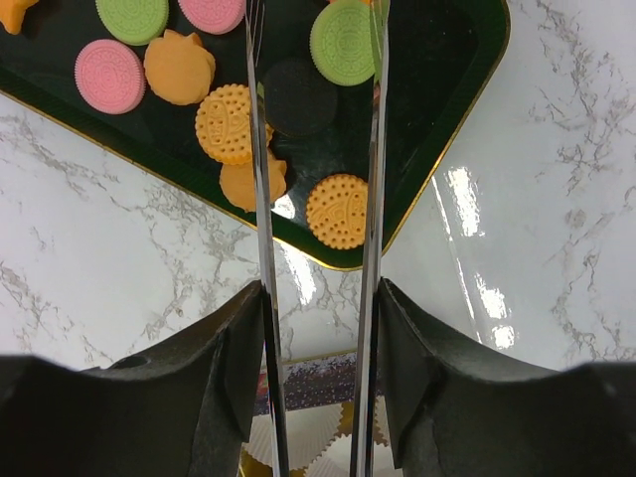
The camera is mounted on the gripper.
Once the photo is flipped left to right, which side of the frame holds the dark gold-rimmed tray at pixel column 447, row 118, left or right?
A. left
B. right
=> A
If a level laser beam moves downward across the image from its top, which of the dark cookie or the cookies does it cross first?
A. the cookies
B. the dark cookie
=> B
